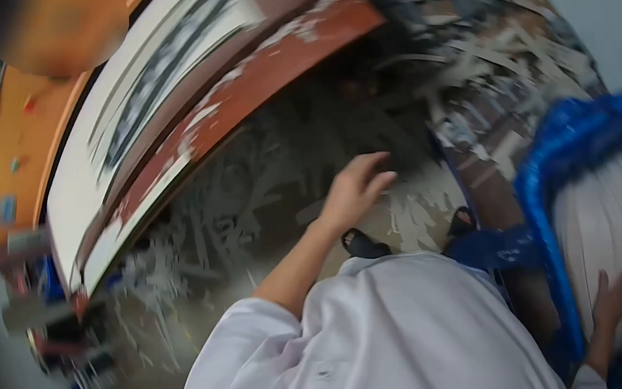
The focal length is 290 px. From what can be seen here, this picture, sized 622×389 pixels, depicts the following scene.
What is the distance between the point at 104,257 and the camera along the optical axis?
27.69 inches

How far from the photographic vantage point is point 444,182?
1.203 meters

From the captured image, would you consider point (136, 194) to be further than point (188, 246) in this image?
No

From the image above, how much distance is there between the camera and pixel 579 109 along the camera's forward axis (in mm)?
353

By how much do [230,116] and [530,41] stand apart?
33.34 inches

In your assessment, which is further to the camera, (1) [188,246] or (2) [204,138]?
(1) [188,246]

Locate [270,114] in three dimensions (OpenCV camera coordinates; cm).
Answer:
(-22.0, -41.6, 148.5)

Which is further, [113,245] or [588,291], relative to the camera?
[113,245]

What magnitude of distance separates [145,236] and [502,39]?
8.175 feet

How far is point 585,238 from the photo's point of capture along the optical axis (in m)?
0.392

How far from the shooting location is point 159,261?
205.1 centimetres

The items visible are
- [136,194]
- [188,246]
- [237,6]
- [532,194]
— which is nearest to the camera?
[532,194]

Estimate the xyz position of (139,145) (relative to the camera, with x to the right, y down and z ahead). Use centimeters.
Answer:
(-39.2, -12.2, 57.5)

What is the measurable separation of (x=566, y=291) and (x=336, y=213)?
0.422m

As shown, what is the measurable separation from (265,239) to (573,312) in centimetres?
150.0

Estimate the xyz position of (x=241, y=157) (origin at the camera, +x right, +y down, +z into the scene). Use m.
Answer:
(-0.388, -0.208, 1.584)

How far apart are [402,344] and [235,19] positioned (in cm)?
55.7

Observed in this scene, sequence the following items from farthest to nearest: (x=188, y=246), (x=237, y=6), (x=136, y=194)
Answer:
(x=188, y=246), (x=136, y=194), (x=237, y=6)

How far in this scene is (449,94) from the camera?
0.714 meters

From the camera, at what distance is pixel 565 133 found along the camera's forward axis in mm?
334

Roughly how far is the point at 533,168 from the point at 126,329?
373.9cm

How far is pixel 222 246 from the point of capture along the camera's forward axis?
1749 millimetres

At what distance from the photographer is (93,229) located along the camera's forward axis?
69.7 cm
